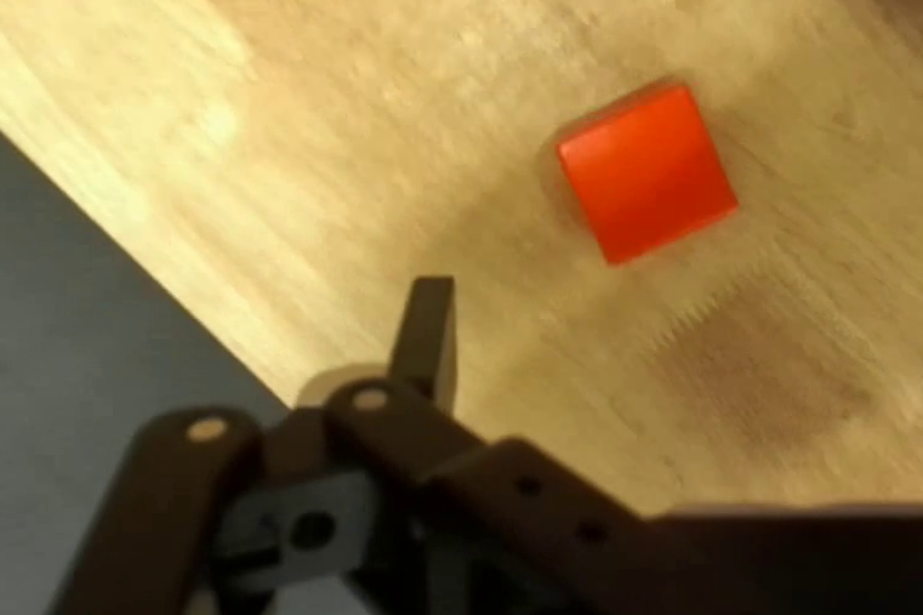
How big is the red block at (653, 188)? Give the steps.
True span ~ 3.8 cm
Edge pixels: (615, 105), (677, 238)
Span in the image = sqrt((677 - 615)**2 + (238 - 105)**2) = 147 px
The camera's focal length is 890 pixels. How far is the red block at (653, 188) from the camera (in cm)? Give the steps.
Distance from the camera = focal length * true span / span in the image = 890 * 3.8 / 147 = 23.0 cm
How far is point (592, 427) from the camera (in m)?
0.275
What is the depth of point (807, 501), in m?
0.280
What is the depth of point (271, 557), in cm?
11.2
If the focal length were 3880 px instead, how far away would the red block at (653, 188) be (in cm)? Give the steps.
Distance from the camera = focal length * true span / span in the image = 3880 * 3.8 / 147 = 100.3 cm
